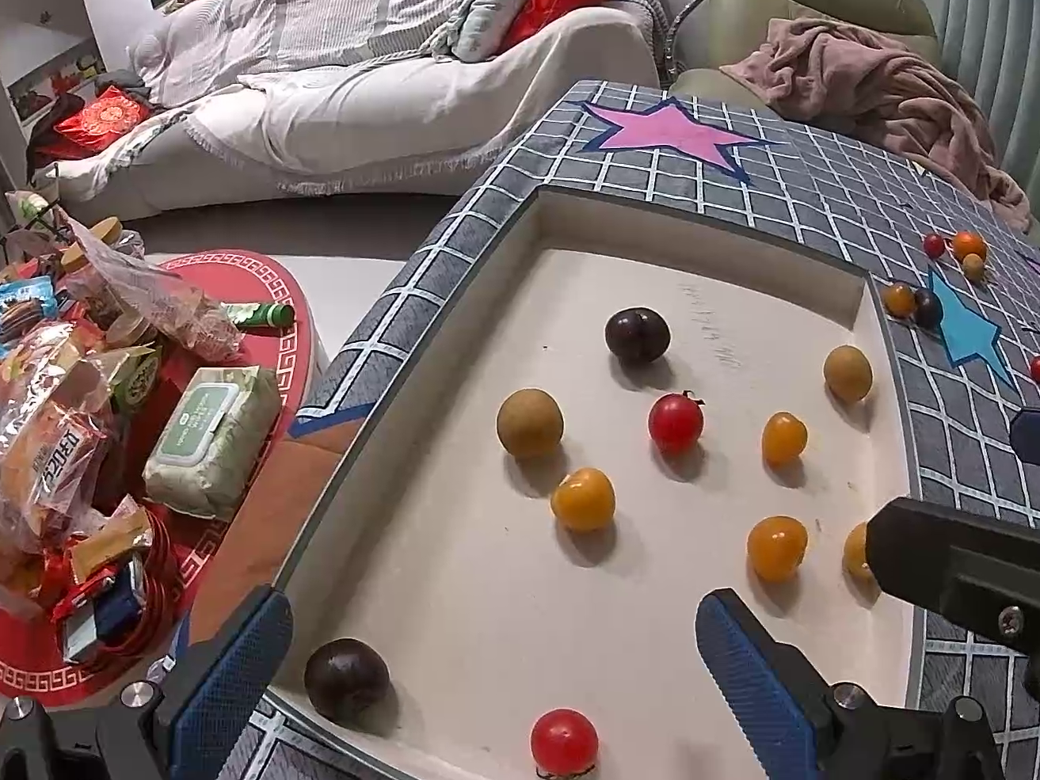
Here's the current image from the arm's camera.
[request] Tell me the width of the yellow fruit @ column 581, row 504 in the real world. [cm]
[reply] Close to 2.2 cm.
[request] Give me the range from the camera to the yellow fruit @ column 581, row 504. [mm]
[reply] I'd say 163 mm.
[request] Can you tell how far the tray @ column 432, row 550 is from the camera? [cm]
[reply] The camera is 17.6 cm from the tray @ column 432, row 550.
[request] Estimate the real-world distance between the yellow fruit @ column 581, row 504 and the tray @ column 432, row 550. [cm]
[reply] Around 5.7 cm, point to point.
